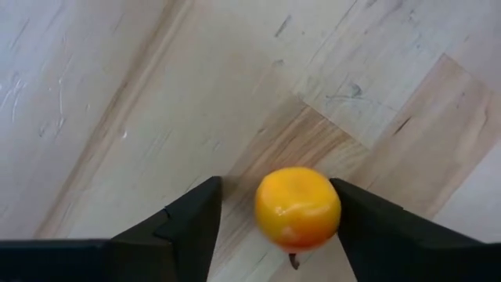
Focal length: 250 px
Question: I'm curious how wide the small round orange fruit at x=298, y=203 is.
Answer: ~28 mm

